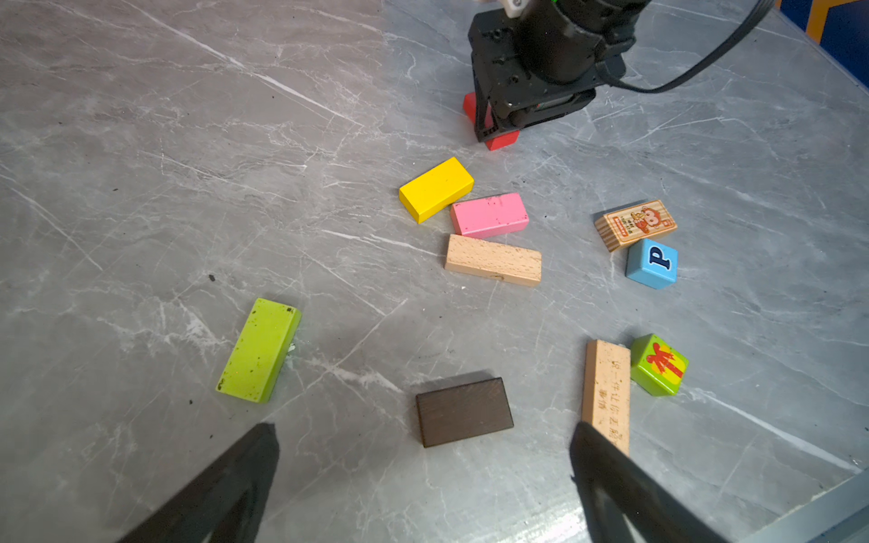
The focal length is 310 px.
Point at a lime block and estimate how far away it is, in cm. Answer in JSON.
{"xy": [260, 350], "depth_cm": 20.4}
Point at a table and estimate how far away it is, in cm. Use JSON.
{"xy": [353, 335], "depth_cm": 22.6}
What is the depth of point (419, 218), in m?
0.26
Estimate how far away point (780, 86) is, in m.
0.37
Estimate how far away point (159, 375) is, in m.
0.21
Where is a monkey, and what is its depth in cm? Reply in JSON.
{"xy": [641, 221], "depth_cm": 26.3}
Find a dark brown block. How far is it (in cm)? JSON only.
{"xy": [463, 411], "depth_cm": 19.8}
